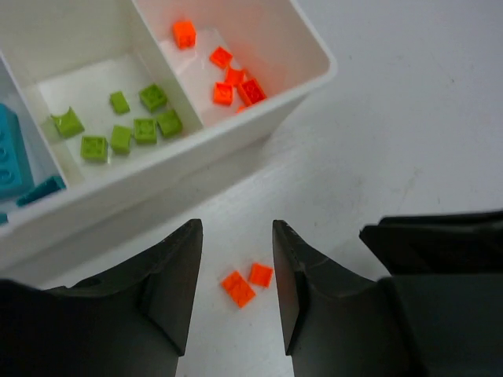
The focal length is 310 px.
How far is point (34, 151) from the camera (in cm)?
23.0
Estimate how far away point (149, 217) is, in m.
0.240
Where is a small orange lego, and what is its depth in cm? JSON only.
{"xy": [261, 274], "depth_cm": 24.2}
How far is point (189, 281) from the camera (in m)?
0.118
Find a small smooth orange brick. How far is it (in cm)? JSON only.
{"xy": [224, 92], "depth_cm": 26.8}
